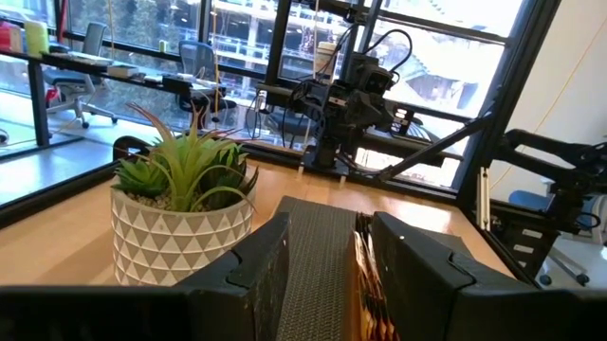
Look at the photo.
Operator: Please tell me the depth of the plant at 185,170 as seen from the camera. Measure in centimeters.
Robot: 28.8 cm
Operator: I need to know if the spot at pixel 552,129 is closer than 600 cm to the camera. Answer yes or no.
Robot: Yes
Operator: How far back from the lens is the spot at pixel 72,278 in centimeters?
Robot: 31.5 cm
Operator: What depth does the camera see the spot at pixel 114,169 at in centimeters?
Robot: 54.6 cm
